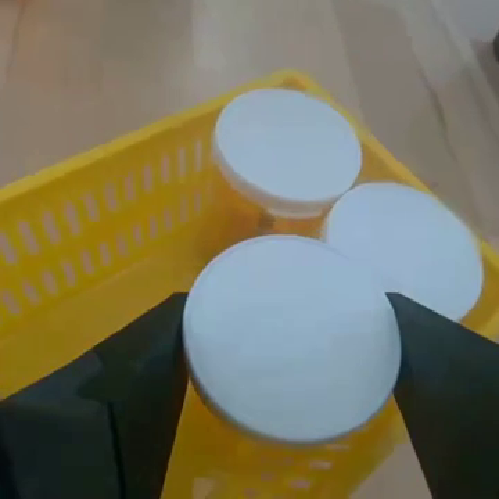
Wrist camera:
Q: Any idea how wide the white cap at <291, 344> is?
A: Around 4.4 cm across.
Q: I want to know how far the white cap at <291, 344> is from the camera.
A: The depth is 9.5 cm.
